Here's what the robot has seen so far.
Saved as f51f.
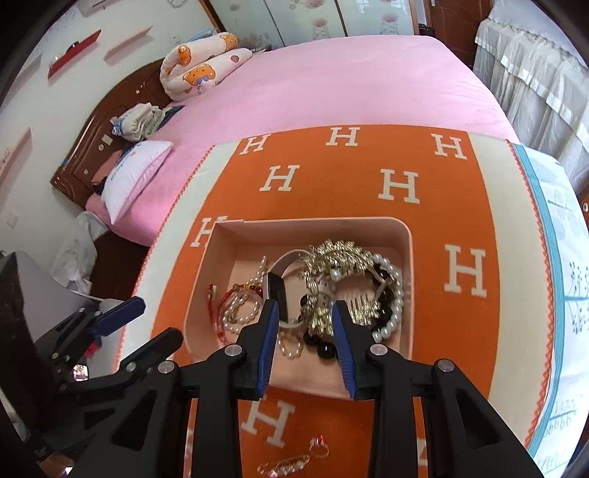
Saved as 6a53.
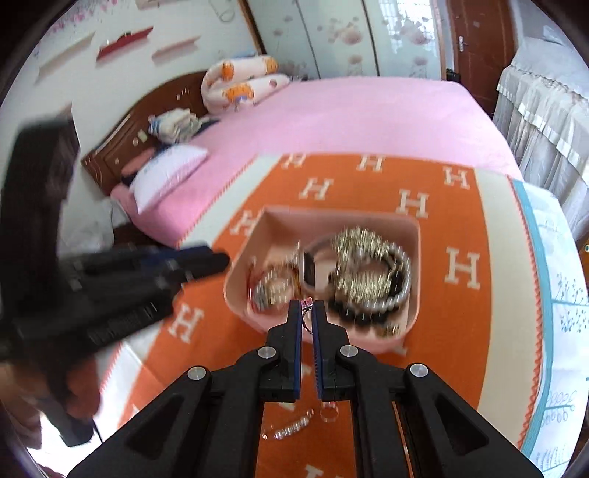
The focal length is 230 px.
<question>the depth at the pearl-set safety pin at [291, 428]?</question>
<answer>17.1 cm.</answer>
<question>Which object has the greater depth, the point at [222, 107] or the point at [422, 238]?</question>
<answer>The point at [222, 107].</answer>
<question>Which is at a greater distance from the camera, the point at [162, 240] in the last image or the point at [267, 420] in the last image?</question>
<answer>The point at [162, 240] in the last image.</answer>
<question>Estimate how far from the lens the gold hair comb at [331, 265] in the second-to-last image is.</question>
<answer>18.6 cm.</answer>
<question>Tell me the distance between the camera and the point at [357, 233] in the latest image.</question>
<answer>24.5 cm.</answer>
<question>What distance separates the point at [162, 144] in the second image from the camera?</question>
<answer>143.9 cm.</answer>
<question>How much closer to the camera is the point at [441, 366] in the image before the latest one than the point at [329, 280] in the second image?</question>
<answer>16.7 cm.</answer>
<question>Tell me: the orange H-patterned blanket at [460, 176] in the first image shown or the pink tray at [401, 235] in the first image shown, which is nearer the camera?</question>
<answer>The pink tray.</answer>
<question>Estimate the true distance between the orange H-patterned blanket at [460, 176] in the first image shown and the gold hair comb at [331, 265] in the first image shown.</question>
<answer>21.5 cm.</answer>
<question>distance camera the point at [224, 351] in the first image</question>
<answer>7.7 cm.</answer>
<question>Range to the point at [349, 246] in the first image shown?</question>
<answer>19.1 cm.</answer>
